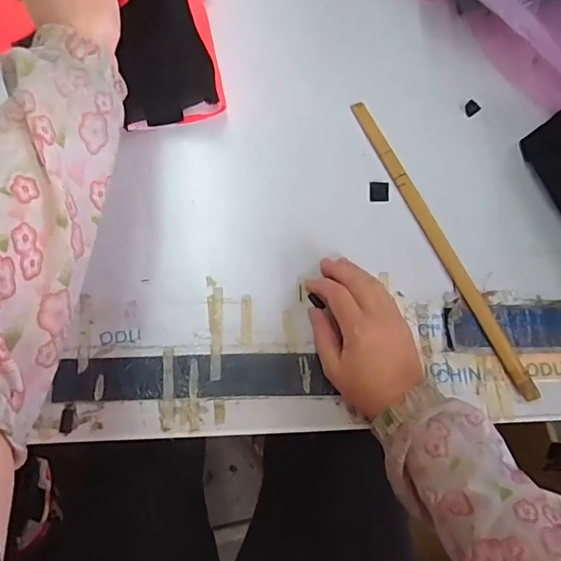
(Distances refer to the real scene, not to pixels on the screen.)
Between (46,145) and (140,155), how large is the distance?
8.32 inches

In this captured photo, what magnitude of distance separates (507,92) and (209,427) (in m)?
0.47

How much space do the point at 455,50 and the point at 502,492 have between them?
1.499ft

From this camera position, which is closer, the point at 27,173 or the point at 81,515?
the point at 27,173

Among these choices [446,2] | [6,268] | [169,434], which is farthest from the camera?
[446,2]

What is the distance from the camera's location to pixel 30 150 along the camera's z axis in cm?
29.7

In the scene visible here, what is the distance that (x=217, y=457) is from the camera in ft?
3.81

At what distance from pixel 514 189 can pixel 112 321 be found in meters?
0.44

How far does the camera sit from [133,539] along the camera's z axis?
0.54 metres

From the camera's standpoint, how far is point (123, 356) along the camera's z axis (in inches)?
18.73

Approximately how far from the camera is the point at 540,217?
0.55m

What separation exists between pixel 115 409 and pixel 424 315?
0.30 m

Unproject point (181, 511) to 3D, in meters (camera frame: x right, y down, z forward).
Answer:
(-0.108, 0.249, 0.565)

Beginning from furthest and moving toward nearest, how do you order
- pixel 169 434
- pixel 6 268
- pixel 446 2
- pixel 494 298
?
pixel 446 2 → pixel 494 298 → pixel 169 434 → pixel 6 268

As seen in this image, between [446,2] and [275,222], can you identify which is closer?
[275,222]

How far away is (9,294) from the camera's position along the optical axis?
277mm

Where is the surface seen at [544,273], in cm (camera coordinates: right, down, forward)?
(27.4, -0.8, 54.7)

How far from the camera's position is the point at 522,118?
563mm

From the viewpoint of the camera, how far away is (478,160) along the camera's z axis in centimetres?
56.3

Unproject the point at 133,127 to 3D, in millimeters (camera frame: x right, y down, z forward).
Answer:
(-150, -156, 506)

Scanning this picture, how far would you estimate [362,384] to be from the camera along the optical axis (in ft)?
1.46

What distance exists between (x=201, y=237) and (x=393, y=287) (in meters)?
0.20

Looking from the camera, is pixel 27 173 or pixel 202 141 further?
pixel 202 141
